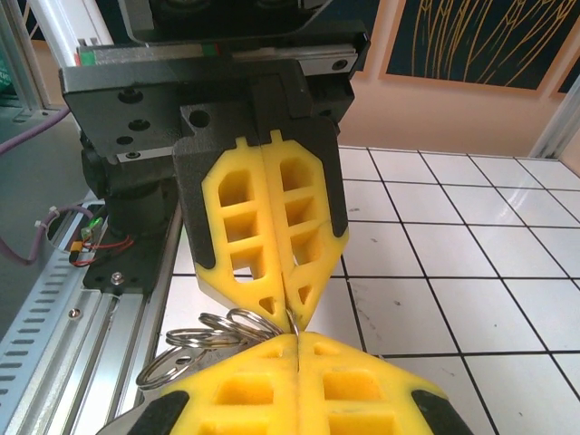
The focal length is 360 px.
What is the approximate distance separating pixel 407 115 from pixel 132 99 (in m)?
0.677

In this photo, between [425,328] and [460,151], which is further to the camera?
[460,151]

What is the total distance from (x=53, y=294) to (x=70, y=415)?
12.9 cm

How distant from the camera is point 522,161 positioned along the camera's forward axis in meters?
0.690

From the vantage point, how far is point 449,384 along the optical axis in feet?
1.097

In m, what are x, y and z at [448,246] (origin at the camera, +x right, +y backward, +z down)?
(0.214, -0.481, 0.033)

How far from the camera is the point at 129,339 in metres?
0.333

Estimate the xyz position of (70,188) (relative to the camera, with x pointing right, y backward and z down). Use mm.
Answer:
(-297, -481, -44)

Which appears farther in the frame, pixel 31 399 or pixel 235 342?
pixel 31 399

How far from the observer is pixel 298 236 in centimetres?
11.7

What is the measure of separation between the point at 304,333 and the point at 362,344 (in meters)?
0.292

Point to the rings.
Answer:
[204,333]

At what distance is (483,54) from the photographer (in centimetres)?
63.8

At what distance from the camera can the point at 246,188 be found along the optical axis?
0.113 meters

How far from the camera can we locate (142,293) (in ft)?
1.216

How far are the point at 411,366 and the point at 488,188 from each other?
39.1 cm

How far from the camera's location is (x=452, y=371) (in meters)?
0.345

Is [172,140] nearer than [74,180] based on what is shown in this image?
Yes
